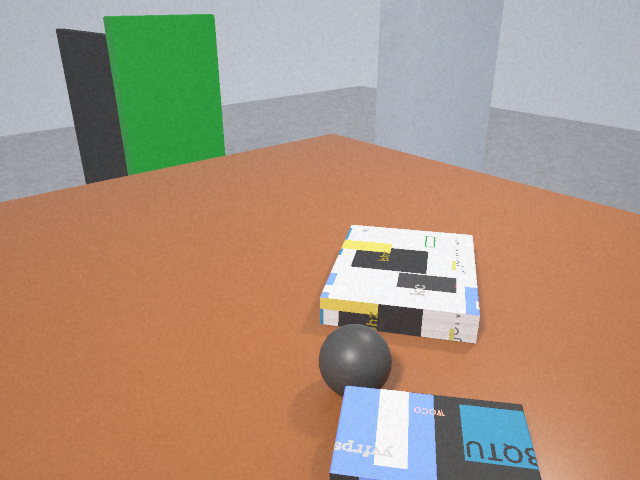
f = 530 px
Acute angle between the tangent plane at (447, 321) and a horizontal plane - 90°
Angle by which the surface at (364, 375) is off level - 75°
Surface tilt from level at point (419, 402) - 0°
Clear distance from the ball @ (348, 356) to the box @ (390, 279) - 3.9 cm
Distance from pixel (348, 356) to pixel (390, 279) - 10.7 cm
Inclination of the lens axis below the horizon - 25°
